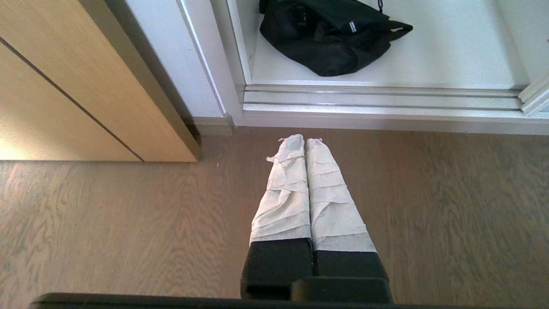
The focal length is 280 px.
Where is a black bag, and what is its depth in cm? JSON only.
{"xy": [332, 34], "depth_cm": 75.6}
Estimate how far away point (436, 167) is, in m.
0.75
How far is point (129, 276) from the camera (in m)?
0.69
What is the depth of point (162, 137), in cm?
63.9
